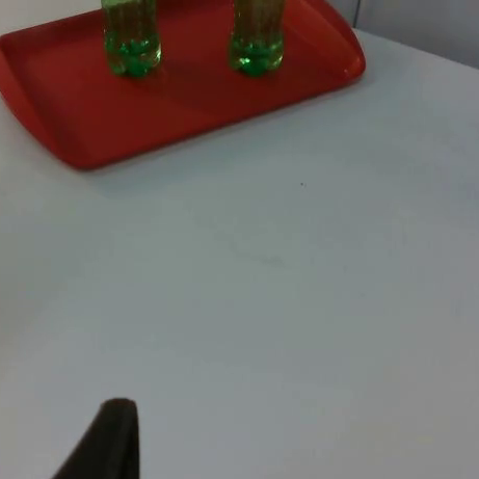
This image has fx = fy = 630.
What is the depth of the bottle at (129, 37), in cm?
66.6
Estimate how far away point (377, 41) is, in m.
0.73
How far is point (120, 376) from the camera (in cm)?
44.5
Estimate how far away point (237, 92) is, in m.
0.67
